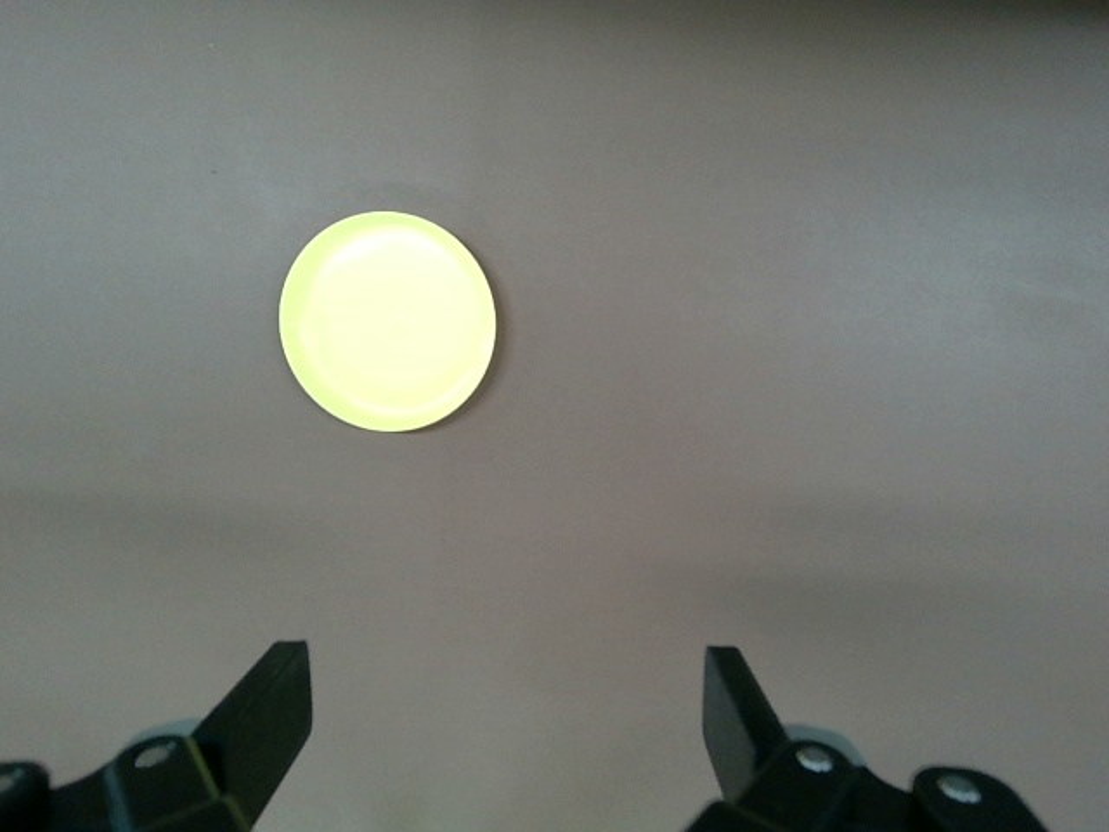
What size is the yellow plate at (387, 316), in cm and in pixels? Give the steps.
Actual size ≈ 18.5 cm
Edges: (387, 212), (387, 430)
Size in pixels = 430 - 212 = 218 px
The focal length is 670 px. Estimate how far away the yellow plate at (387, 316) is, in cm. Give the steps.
Depth = focal length * actual size / size in pixels = 670 * 18.5 / 218 = 56.9 cm
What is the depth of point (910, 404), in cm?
57.2
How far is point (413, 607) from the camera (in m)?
0.610
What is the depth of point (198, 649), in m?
0.625
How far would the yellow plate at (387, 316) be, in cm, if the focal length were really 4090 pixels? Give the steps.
Depth = focal length * actual size / size in pixels = 4090 * 18.5 / 218 = 347.1 cm
